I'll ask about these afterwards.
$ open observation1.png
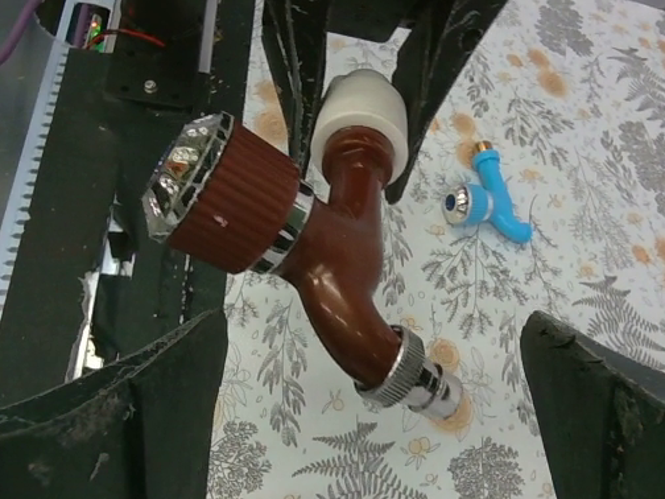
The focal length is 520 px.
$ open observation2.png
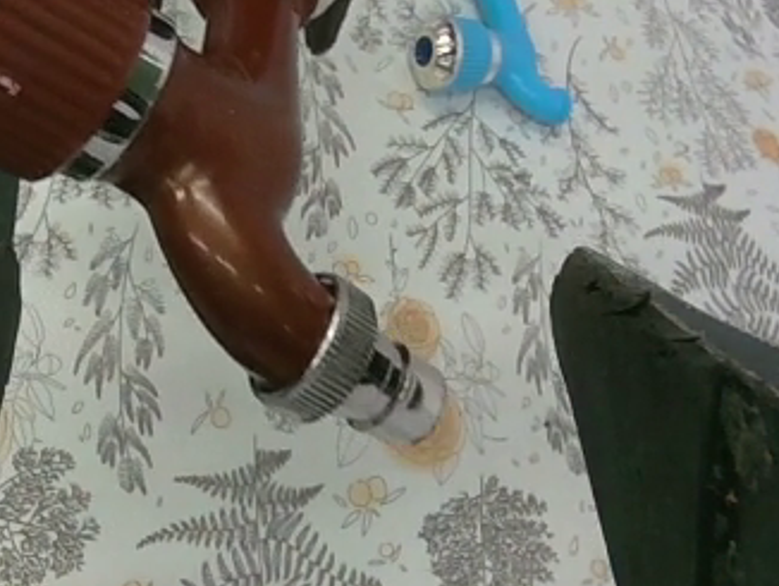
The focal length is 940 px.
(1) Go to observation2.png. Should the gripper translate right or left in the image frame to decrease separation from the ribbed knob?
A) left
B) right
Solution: A
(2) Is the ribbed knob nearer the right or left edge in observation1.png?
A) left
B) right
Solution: A
